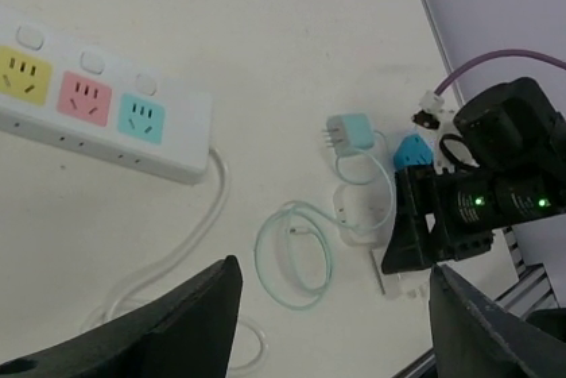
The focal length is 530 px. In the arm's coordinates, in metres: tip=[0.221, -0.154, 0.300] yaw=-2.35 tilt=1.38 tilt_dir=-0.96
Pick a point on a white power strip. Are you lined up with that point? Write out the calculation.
White power strip: pixel (3, 72)
Where the gripper would land if lowered straight down: (35, 366)
Error right in the image ≈ -0.072 m
Error up in the image ≈ 0.176 m
Image right, in the arm's axes = (cos(yaw), sin(yaw)) = (cos(-2.35), sin(-2.35)) = (-0.703, -0.711)
Image up, in the arm's axes = (-sin(yaw), cos(yaw)) = (0.711, -0.703)
Move = error right × image right + error up × image up = -0.072 × (-0.703, -0.711) + 0.176 × (0.711, -0.703) = (0.176, -0.073) m
Goal = tip + move = (0.221, -0.154) + (0.176, -0.073) = (0.397, -0.227) m
Distance to move = √(0.176² + (-0.073)²) = 0.191 m
Lined up (within 0.02 m)? 0.191 ≥ 0.02, so no
